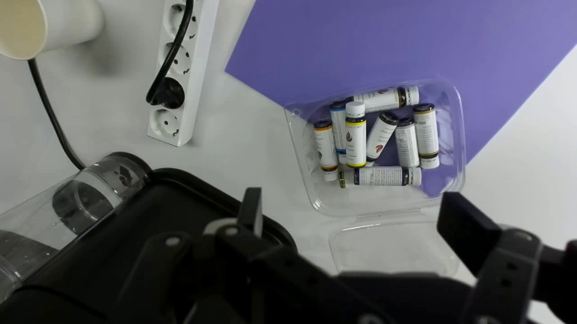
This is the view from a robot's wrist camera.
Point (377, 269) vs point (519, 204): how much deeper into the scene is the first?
approximately 74 millimetres

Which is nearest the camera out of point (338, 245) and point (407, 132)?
point (407, 132)

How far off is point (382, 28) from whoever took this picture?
approximately 375 millimetres

